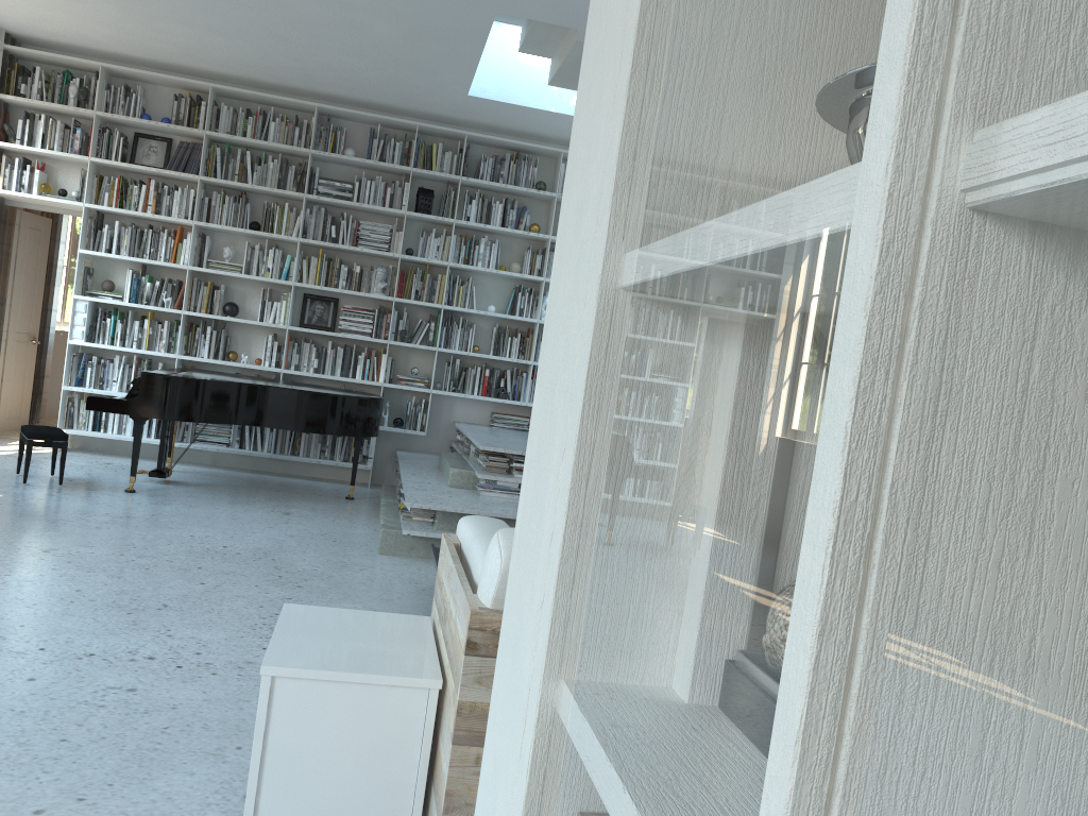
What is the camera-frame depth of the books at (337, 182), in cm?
805.4
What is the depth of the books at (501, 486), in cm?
626.4
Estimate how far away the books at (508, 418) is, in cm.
844.8
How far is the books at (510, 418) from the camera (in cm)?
845.6
